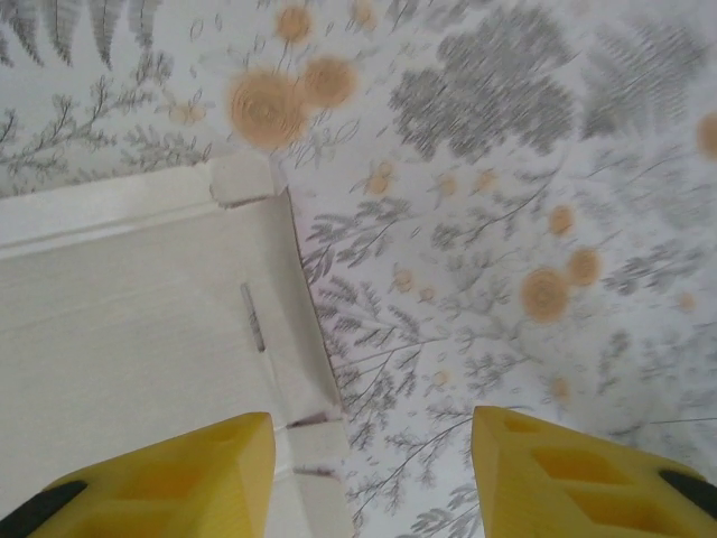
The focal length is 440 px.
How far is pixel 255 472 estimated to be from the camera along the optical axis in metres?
0.083

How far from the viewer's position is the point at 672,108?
34.9cm

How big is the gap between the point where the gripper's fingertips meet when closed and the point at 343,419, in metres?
0.176

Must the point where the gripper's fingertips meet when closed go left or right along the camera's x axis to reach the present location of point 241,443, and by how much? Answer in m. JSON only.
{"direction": "left", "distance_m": 0.023}

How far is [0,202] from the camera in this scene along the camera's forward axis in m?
0.212

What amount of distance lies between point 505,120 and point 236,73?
0.179 metres

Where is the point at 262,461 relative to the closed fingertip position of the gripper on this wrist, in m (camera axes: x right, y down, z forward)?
(-0.022, 0.004, -0.006)

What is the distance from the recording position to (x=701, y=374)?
1.148 ft

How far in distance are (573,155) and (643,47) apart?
0.117 m

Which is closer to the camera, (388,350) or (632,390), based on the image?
(388,350)

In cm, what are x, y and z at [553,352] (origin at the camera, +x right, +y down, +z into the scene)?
(13.6, 5.9, 30.7)

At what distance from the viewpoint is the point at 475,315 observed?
289mm

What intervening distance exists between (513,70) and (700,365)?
0.915 ft

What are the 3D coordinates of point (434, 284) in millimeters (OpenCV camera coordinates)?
(46, 9, 281)

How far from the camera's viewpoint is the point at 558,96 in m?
0.315

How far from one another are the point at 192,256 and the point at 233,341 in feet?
0.171

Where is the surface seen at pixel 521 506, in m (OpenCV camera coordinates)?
(0.024, 0.036, 0.065)

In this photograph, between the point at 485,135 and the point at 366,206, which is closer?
the point at 366,206

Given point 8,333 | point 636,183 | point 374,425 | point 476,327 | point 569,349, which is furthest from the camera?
point 636,183

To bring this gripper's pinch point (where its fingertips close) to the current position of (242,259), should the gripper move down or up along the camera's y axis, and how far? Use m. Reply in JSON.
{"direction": "up", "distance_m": 0.040}

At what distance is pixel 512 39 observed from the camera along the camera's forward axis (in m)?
0.305

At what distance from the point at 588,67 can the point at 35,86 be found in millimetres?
357

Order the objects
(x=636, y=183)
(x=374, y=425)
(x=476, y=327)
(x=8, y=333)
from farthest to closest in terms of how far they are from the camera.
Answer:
(x=636, y=183)
(x=476, y=327)
(x=374, y=425)
(x=8, y=333)

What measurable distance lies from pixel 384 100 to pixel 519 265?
0.467 ft

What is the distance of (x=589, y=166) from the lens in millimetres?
322

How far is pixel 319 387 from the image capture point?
0.843 feet

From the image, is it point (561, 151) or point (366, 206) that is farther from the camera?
point (561, 151)
